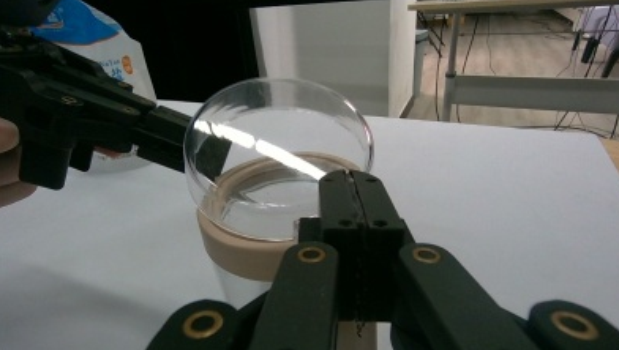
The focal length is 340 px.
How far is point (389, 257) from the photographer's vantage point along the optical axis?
0.264 ft

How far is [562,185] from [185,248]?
1.092 feet

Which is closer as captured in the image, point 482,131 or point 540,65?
point 482,131

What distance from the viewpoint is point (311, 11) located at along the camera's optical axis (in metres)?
1.63

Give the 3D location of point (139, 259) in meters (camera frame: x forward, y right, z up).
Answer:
(0.268, -0.132, -0.066)

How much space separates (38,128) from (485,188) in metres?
0.32

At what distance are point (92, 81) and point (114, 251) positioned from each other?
0.15 metres

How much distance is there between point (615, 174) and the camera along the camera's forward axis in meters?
0.31

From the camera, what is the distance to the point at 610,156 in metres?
0.35

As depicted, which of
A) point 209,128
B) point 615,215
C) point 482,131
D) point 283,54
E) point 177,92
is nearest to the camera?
point 209,128

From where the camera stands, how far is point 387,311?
0.08 m

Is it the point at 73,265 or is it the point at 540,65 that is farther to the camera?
the point at 540,65

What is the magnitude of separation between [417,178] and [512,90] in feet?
4.78

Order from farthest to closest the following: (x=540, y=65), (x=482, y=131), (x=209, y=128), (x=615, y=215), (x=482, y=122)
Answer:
(x=540, y=65) → (x=482, y=122) → (x=482, y=131) → (x=615, y=215) → (x=209, y=128)

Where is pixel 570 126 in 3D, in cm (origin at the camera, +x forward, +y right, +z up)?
(190.7, 148.9, 27.5)

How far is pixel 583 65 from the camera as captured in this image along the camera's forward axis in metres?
2.64

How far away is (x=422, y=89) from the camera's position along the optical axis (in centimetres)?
259.3

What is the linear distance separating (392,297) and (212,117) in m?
0.11

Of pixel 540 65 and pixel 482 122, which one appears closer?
pixel 482 122

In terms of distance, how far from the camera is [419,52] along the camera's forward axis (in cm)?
227.7

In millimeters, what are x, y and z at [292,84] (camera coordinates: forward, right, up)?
(162, -8, 43)

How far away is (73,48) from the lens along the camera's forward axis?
1.109 feet

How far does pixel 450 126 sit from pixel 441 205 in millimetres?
183
